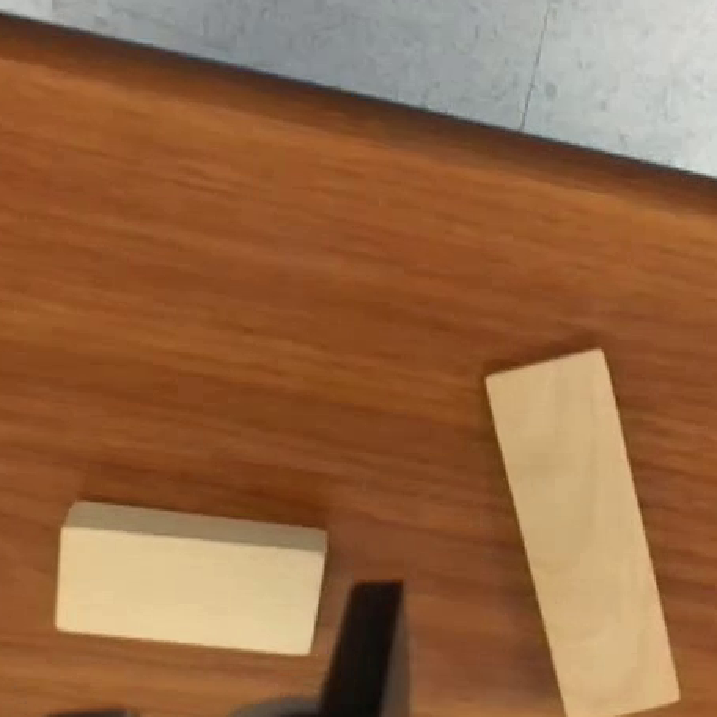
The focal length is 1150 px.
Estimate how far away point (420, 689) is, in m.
0.306
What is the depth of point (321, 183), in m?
0.255
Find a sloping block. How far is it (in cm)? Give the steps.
Position in the image: (176, 579)
Endpoints: (60, 564), (320, 595)
Size in the image = sqrt((320 - 60)**2 + (595 - 564)**2) = 262 px
Real size ~ 6.0 cm
Distance from the camera = focal length * real size / size in the image = 1150 * 6.0 / 262 = 26.3 cm
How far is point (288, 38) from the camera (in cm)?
96.1
